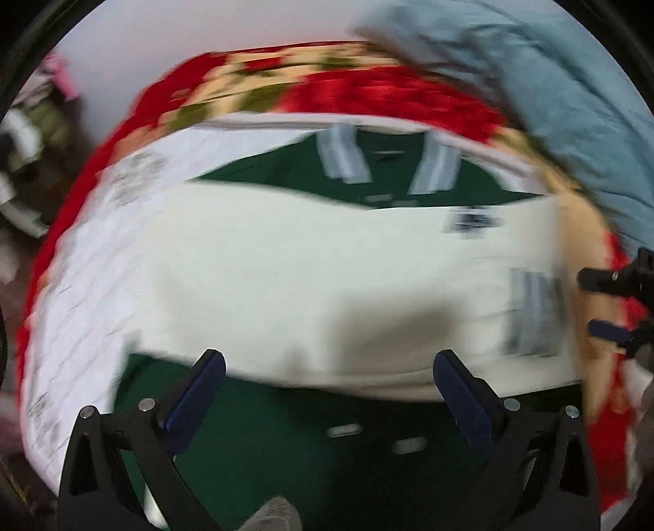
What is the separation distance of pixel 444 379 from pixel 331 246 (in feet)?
0.607

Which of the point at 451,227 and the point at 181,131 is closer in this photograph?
the point at 451,227

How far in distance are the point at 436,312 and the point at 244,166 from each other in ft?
0.963

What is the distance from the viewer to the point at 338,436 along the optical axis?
0.178 m

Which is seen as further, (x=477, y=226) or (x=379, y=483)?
(x=477, y=226)

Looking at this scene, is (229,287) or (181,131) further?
(181,131)

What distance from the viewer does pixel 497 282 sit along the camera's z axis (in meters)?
0.218

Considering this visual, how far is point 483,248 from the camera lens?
0.765 ft

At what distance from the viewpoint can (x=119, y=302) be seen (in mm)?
244

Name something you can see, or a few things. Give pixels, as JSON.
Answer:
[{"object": "blue-grey quilt", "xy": [552, 102]}]

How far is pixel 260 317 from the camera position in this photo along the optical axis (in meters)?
0.231

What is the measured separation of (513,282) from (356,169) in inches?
8.92

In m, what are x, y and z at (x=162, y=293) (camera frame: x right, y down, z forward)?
(-0.187, 0.017, 0.237)

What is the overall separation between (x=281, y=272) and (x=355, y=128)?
0.248 m

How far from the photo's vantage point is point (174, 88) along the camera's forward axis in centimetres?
49.0

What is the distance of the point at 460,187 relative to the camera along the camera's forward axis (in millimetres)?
267

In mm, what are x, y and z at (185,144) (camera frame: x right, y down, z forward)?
(-265, -249, 362)

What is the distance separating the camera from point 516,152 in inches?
12.72
